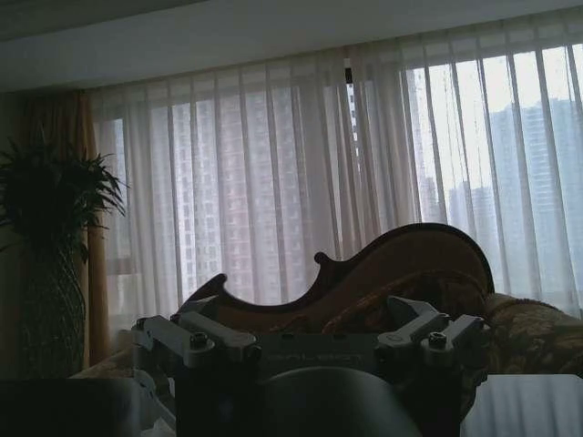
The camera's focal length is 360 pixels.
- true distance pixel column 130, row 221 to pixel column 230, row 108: 1.134 m
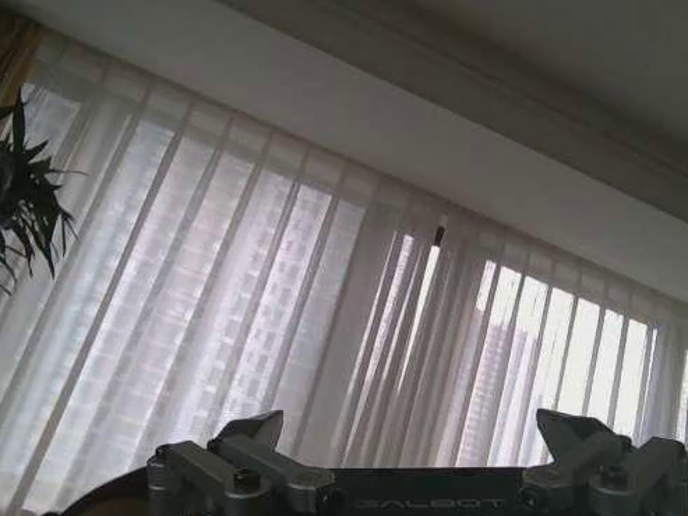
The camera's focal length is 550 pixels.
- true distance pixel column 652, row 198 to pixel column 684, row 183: 0.180 m
